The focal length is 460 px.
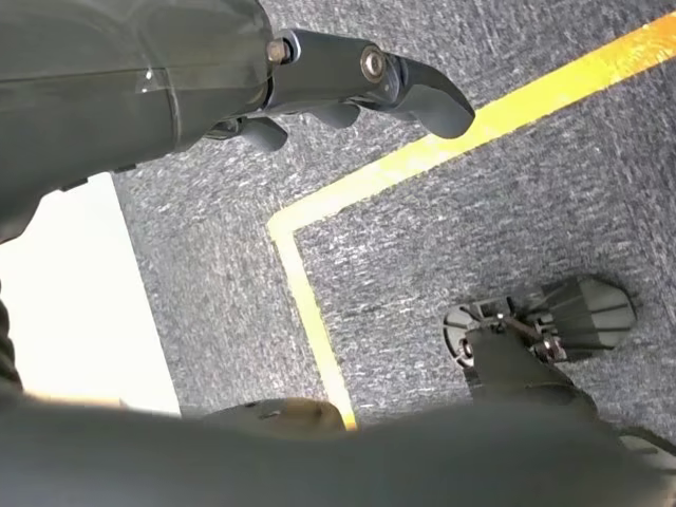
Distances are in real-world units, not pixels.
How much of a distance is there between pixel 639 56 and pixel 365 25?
34.7cm

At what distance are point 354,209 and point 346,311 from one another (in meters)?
0.17

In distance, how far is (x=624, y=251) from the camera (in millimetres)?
519

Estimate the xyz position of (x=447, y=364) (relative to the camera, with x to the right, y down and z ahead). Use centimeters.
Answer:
(16.0, 16.3, 67.2)

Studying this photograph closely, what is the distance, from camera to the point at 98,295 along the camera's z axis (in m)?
1.09

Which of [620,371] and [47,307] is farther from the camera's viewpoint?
[47,307]

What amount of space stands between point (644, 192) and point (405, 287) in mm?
326

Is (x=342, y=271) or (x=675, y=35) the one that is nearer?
(x=675, y=35)

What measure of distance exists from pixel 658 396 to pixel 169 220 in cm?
92.2

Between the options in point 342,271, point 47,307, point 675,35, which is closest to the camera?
point 675,35

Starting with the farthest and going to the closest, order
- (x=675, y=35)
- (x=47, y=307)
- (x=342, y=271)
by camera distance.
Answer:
1. (x=47, y=307)
2. (x=342, y=271)
3. (x=675, y=35)

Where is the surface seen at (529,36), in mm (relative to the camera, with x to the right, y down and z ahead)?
(225, -256, 534)

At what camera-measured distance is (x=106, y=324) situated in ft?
3.57

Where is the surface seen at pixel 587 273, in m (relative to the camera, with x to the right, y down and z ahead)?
(0.296, 0.023, 0.543)

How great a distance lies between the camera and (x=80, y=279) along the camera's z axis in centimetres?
106.7

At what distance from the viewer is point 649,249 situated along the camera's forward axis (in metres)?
0.51

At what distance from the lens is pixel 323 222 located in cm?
76.6

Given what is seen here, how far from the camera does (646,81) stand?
480 millimetres

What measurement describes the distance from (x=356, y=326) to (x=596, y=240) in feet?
1.24

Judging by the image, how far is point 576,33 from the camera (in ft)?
1.67

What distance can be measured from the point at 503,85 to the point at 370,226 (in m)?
0.27

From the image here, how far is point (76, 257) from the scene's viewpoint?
1.07 meters
